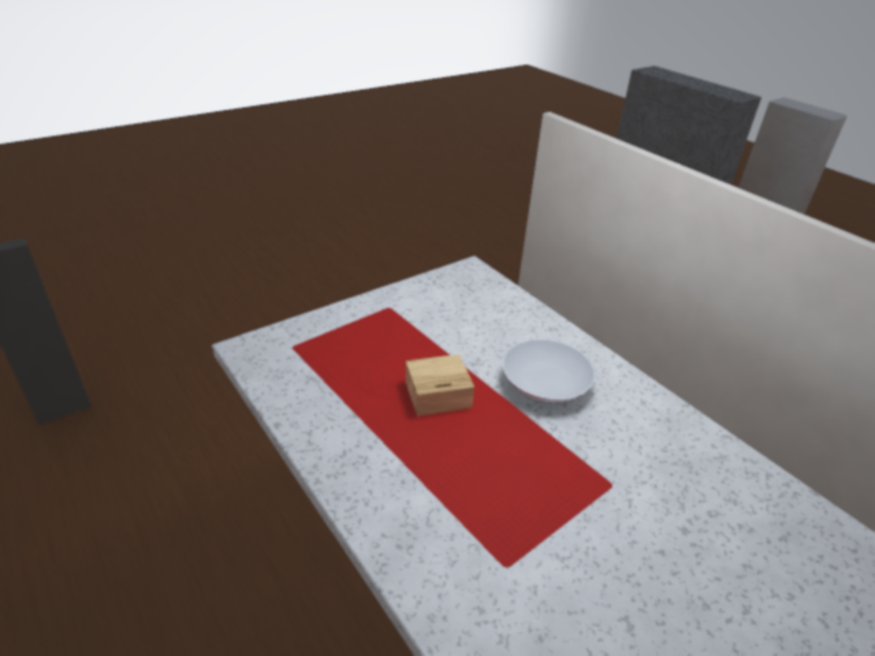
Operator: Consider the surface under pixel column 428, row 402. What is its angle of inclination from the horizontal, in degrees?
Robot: roughly 90°
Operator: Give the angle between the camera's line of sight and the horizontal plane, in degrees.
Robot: roughly 37°
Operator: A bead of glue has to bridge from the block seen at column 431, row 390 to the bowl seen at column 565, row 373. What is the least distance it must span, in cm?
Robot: roughly 6.4 cm
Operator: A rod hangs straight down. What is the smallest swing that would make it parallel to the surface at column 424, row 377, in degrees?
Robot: roughly 90°
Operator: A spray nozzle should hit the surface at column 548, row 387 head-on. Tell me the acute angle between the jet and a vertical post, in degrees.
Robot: roughly 0°
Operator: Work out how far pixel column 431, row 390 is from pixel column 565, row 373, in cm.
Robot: roughly 26.0 cm
